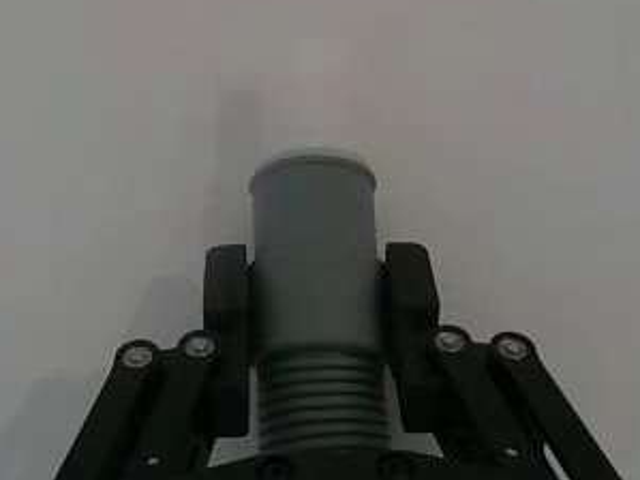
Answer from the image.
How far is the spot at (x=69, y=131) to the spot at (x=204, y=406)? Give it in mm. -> 82 mm
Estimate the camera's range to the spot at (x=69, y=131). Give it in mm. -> 183 mm
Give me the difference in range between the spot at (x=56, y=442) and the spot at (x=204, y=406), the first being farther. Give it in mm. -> 27 mm
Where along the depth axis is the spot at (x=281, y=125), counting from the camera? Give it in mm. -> 177 mm
